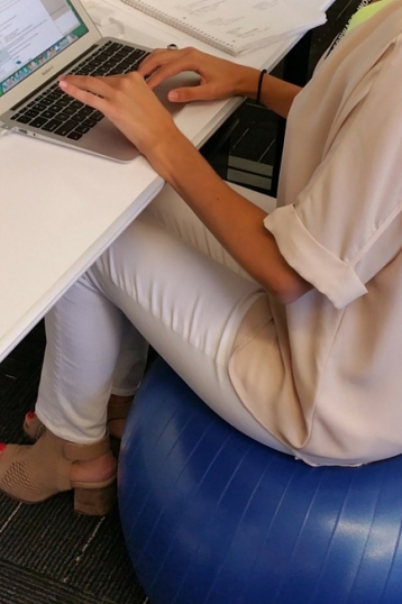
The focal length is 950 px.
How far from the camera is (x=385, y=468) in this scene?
1.24 metres

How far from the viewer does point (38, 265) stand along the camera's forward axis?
100 cm

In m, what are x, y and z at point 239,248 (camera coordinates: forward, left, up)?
(1.12, -0.05, 0.06)

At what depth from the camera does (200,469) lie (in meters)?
1.26

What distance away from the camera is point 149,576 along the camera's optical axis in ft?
4.36

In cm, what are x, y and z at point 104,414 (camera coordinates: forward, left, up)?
(159, 16, -19)

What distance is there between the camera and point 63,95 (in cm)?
128

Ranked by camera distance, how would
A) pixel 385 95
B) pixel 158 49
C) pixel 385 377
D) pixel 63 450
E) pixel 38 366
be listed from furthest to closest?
pixel 38 366 → pixel 63 450 → pixel 158 49 → pixel 385 377 → pixel 385 95

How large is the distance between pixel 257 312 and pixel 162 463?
0.24 metres

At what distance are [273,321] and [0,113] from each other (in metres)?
0.45

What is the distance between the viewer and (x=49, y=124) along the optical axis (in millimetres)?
1223

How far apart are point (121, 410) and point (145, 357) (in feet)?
0.37

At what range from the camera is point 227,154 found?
2108mm

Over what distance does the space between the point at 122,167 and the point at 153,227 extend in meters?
0.20

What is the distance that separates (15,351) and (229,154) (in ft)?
2.50

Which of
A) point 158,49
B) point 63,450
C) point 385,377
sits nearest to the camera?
point 385,377

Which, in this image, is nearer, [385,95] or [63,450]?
[385,95]

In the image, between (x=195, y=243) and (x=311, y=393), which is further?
(x=195, y=243)

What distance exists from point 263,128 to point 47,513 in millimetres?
1085

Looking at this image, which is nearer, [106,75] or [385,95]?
[385,95]

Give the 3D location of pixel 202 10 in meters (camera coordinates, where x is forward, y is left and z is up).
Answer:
(1.58, 0.00, 0.49)

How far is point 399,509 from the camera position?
1.21 meters

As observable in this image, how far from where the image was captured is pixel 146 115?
3.91 feet
